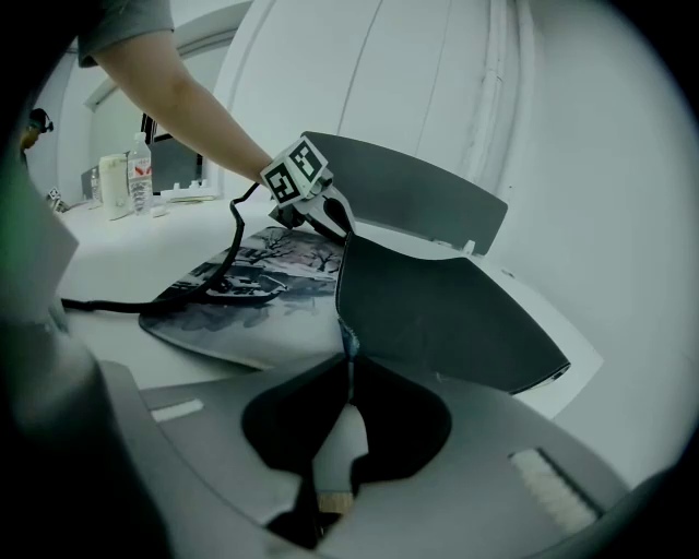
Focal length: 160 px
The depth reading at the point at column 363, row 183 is 49.1 cm.
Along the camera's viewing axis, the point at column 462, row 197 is 47.3 cm out.
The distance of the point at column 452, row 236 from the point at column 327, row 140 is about 54.9 cm.
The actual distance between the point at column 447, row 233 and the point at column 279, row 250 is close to 57.3 cm.
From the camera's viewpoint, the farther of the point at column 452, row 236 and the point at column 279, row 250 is the point at column 452, row 236.
